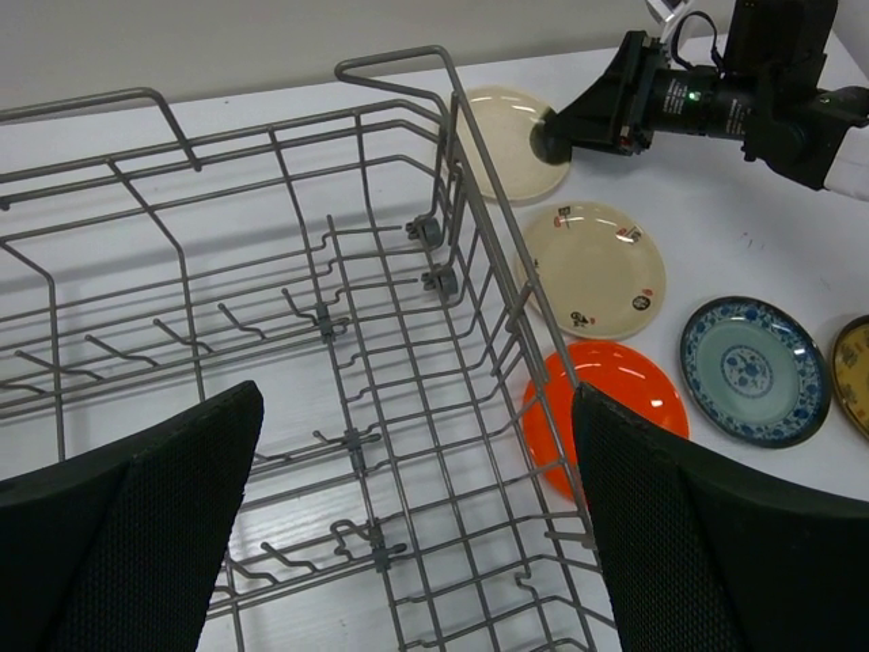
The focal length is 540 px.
> What would you say the width of the blue-and-white plate at column 755, row 372 is? I need it in cm. Round it.
15
> Judging from the image, how far is the orange-red plate at column 614, row 367 from the blue-and-white plate at column 755, row 372? I need it in cm. Round it.
15
> Give me the depth of the blue-and-white plate at column 755, row 372. I need it in cm. Round it.
52
> Measure the dish rack at column 318, row 257 to the round cream plate at column 599, row 264, straight line. I need it in cm. Round it.
28
